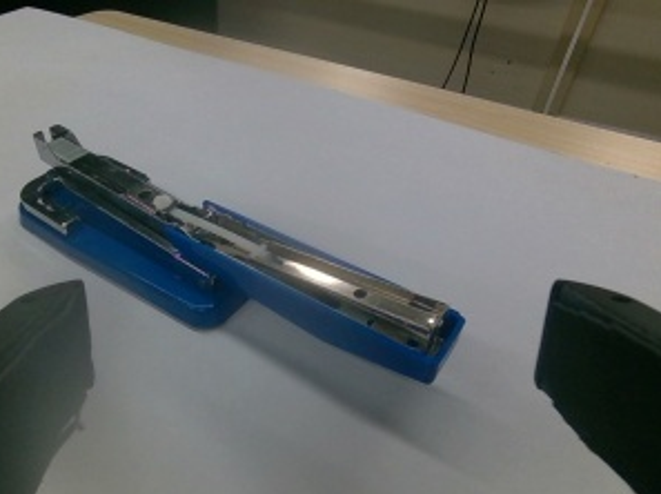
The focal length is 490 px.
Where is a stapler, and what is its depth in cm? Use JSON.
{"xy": [243, 261], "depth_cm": 17.7}
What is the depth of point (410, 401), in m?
0.169
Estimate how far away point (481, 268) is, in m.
0.219
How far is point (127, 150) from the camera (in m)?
0.301
